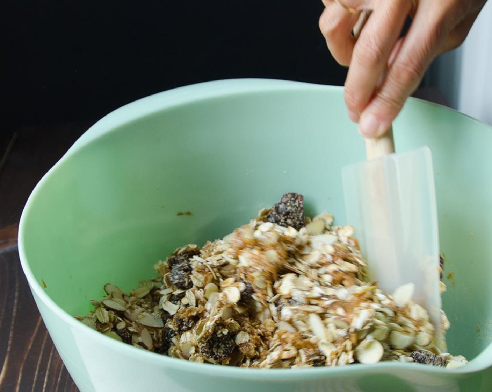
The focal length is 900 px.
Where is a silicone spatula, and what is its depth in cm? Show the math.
Location: (396, 220)
Endpoints: (354, 33), (440, 348)
Apparent size = √((440 − 354)² + (348 − 33)²) = 327 px
Physical size ≈ 19.6 cm
Depth = focal length × physical size / apparent size = 900 × 19.6 / 327 = 53.9 cm
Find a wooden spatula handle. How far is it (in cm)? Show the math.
Location: (387, 138)
Endpoints: (360, 13), (381, 155)
Apparent size = √((381 − 360)² + (155 − 13)²) = 144 px
Physical size ≈ 8.5 cm
Depth = focal length × physical size / apparent size = 900 × 8.5 / 144 = 53.1 cm
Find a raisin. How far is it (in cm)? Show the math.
Location: (428, 358)
Endpoints: (410, 354), (447, 362)
Apparent size = √((447 − 410)² + (362 − 354)²) = 38 px
Physical size ≈ 2.1 cm
Depth = focal length × physical size / apparent size = 900 × 2.1 / 38 = 49.7 cm
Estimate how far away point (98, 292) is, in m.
0.585
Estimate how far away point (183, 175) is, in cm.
62.3
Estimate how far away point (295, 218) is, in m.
0.617
